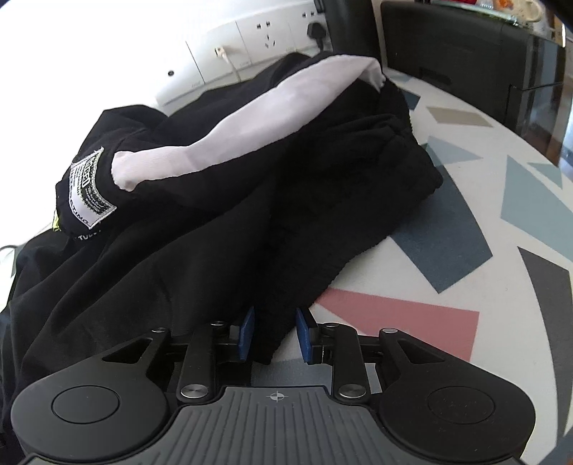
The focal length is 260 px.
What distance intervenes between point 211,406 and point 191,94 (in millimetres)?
483

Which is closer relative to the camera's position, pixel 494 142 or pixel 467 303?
pixel 467 303

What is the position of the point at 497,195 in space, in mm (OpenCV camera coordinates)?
(184, -44, 164)

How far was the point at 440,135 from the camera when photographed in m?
0.227

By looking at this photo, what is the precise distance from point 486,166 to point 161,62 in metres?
0.472

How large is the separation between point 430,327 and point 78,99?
1.820 feet

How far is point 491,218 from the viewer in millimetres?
153

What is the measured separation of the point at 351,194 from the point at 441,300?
93 millimetres

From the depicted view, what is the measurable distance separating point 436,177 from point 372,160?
0.163 ft

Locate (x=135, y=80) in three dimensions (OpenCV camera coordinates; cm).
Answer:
(-24.1, -28.0, 33.1)

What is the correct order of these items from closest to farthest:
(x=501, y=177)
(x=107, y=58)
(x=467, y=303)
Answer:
(x=467, y=303), (x=501, y=177), (x=107, y=58)

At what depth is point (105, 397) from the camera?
0.044 meters

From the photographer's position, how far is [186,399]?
0.168ft

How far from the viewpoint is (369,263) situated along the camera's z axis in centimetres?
15.7

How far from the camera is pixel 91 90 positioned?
0.305 metres

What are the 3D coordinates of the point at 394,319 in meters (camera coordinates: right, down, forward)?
(0.066, 0.041, 0.137)

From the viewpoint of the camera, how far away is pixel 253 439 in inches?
1.58

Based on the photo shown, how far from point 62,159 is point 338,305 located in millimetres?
533

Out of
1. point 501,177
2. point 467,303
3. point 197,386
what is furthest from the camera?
point 501,177

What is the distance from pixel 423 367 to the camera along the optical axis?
2.31 inches

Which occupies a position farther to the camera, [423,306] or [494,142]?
[494,142]

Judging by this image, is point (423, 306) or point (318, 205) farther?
point (318, 205)

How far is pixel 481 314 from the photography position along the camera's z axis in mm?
120
